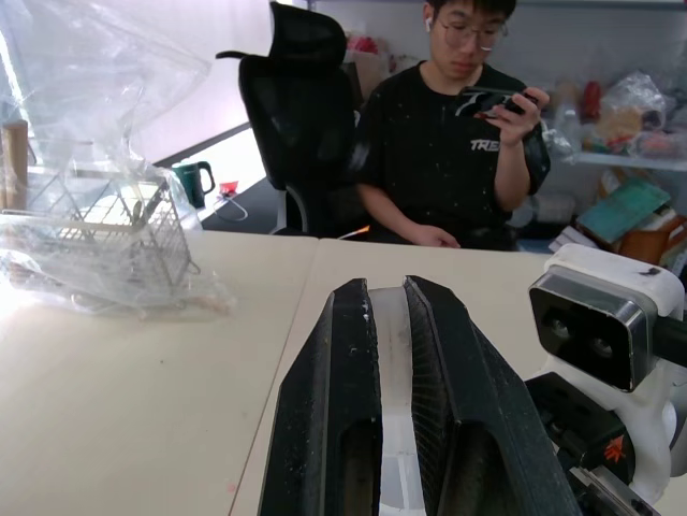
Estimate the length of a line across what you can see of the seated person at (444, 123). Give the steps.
True size ≈ 45.3 cm
Edges: (360, 121), (541, 126)
Size in the image = sqrt((541 - 360)^2 + (126 - 121)^2) = 181 px
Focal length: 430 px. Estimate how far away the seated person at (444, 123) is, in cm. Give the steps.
Depth = focal length * true size / size in the image = 430 * 45.3 / 181 = 107.6 cm
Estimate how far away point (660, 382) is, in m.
0.158
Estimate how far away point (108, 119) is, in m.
0.369
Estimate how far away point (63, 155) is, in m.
0.364
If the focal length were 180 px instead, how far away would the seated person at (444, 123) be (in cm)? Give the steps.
Depth = focal length * true size / size in the image = 180 * 45.3 / 181 = 45.0 cm
